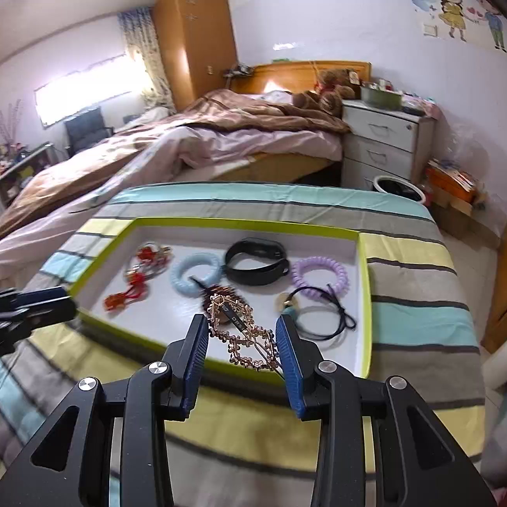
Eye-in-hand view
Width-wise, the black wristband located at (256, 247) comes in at 6.7 cm.
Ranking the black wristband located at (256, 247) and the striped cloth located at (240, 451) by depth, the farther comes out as the black wristband.
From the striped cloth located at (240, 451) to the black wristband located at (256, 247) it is 19.0 cm.
